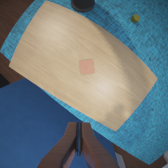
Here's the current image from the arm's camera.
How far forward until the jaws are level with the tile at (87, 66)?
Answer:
29.8 centimetres
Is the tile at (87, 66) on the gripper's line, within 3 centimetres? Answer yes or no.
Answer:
no
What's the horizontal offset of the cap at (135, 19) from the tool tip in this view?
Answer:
right by 21.0 centimetres
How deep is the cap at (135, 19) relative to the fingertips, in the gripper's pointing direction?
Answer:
27.2 centimetres
